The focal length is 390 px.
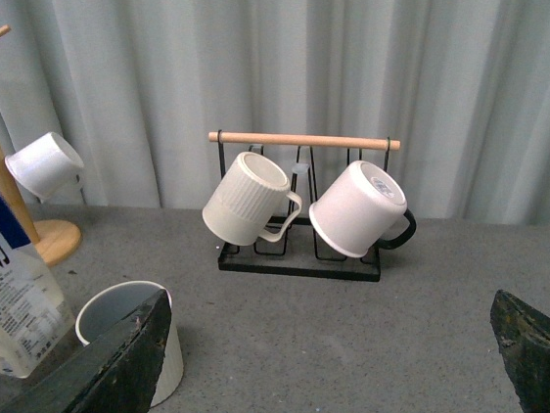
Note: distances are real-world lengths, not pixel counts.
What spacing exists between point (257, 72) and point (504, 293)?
1.857ft

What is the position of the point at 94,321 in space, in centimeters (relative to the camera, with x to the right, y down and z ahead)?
(-17.0, 10.8, 37.0)

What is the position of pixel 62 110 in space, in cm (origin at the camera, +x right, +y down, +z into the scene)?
(-34.8, -15.8, 65.0)

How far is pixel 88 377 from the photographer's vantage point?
0.069m

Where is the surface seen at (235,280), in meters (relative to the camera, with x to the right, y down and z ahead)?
(-0.054, 0.101, 0.535)

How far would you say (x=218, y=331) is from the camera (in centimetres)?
45.7

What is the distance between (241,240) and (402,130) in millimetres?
335

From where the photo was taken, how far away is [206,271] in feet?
1.815

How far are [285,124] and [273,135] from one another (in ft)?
0.375

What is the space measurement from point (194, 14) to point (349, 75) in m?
0.244

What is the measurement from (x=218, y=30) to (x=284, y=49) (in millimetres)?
95

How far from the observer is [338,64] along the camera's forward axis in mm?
603

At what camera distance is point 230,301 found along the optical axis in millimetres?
499

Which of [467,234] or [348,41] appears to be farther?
[467,234]

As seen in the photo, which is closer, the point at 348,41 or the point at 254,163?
the point at 254,163

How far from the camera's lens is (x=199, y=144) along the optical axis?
0.645 m

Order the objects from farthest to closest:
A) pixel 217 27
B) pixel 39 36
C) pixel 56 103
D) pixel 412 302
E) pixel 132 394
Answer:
pixel 56 103
pixel 39 36
pixel 217 27
pixel 412 302
pixel 132 394

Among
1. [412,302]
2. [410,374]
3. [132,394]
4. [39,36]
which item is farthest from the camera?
[39,36]

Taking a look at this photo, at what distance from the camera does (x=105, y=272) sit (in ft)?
1.832

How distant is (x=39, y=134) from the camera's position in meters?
0.648

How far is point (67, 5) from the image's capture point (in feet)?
1.747

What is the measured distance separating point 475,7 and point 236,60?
336mm

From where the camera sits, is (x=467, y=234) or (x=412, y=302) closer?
(x=412, y=302)
